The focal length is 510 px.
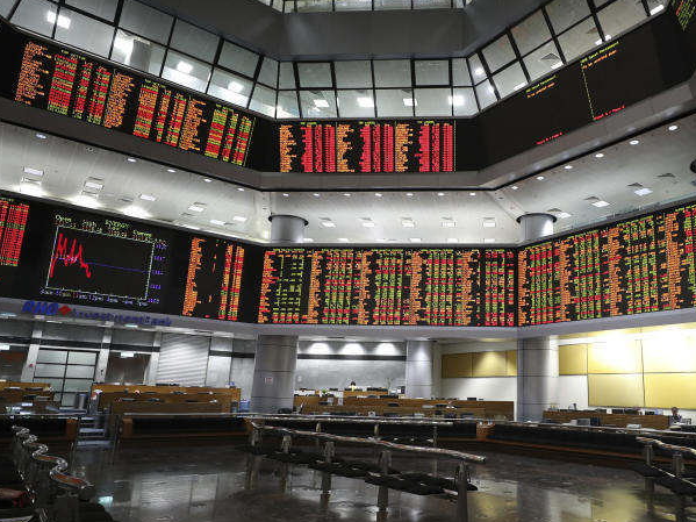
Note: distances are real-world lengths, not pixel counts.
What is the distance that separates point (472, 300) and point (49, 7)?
13549mm

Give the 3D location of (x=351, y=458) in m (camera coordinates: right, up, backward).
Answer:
(0.13, -4.33, -10.98)

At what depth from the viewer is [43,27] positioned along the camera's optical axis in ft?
47.3

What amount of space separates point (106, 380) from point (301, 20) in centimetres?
1408

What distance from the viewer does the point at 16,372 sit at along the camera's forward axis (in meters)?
18.3

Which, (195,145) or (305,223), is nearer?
(195,145)

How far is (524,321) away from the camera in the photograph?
13974 millimetres

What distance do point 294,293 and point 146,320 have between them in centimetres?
413

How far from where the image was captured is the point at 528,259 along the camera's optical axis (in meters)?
14.2

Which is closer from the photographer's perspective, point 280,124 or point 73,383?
point 280,124

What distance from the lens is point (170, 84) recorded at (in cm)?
1436

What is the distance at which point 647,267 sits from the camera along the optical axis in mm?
11068

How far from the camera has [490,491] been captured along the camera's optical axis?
7.08 m

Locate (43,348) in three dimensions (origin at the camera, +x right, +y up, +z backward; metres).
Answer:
(-10.10, -3.00, -18.69)

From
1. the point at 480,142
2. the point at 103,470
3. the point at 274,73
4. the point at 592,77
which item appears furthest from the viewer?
the point at 274,73

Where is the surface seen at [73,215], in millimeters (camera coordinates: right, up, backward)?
(-7341, 1198, -15172)

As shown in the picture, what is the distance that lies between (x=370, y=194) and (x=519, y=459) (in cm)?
857

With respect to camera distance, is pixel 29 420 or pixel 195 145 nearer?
pixel 29 420

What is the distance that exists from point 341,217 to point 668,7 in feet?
36.4

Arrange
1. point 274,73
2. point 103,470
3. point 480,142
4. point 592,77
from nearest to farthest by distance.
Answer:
point 103,470 → point 592,77 → point 480,142 → point 274,73

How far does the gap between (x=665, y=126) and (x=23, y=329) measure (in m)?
20.0

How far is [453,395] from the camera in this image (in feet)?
65.3

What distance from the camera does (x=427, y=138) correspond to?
575 inches
